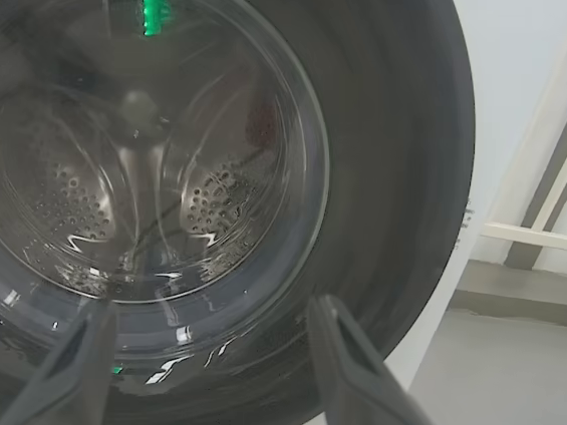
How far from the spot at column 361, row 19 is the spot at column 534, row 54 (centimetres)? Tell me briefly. About 16.3 cm, straight-line.
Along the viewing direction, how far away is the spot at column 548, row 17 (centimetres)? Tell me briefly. Depth: 39.4 cm.
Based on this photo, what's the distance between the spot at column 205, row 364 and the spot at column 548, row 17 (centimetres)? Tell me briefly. The distance is about 38.1 cm.
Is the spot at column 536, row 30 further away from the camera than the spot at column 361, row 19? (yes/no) Yes
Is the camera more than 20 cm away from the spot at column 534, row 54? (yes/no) Yes
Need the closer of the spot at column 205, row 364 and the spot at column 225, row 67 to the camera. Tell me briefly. The spot at column 225, row 67, by the look of it.
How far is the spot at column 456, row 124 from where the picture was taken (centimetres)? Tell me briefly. The spot at column 456, row 124 sits about 35.2 cm away.
